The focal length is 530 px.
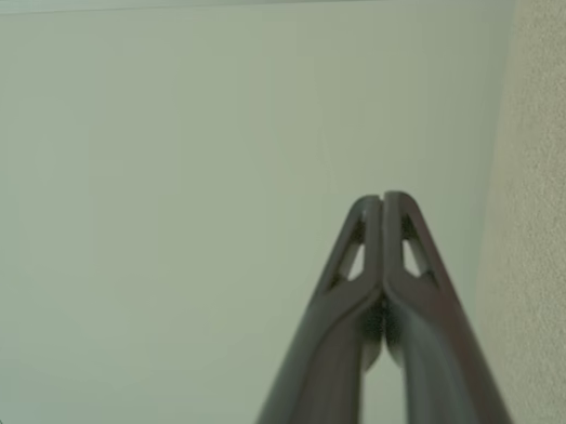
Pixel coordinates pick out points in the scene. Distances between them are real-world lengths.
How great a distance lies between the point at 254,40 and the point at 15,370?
78.3 cm

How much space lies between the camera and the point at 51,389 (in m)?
1.13

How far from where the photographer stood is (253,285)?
0.97 m

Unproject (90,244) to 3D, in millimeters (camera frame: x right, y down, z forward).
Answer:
(-302, 51, 920)

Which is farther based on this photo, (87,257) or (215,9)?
(87,257)

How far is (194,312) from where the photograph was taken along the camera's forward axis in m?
1.01

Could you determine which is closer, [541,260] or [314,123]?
[541,260]

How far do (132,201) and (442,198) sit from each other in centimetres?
48.6

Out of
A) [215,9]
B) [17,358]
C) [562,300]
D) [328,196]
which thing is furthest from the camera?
[17,358]

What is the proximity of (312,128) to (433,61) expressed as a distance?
7.87 inches

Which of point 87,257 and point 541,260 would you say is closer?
point 541,260

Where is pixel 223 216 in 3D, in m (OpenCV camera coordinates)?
(-0.090, 0.007, 0.881)

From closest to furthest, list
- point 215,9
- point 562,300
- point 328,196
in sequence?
point 562,300
point 215,9
point 328,196

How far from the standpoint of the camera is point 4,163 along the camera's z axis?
2.737 ft

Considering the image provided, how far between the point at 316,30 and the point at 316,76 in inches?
2.53

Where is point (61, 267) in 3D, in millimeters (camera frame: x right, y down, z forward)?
(-356, 89, 948)

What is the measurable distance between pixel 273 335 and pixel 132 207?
0.36 meters

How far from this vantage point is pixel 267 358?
1.07 meters

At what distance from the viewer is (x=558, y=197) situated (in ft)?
0.92

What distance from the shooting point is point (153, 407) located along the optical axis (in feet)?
3.81

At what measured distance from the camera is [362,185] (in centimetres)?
83.6

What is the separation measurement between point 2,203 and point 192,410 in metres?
0.56

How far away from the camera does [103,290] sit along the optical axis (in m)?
0.98
